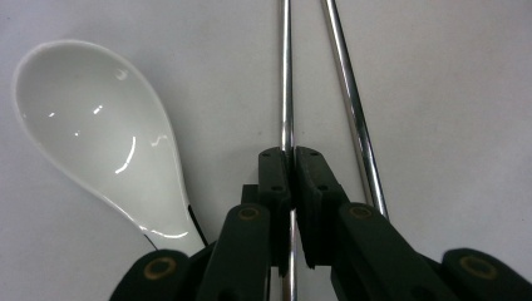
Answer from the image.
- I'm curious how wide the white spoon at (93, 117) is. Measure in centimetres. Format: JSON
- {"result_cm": 4.4}
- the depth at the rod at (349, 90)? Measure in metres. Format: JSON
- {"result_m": 0.114}
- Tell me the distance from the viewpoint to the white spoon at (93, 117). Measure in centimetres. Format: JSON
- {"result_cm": 10.2}
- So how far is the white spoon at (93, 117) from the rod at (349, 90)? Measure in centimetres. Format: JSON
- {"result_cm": 10.2}
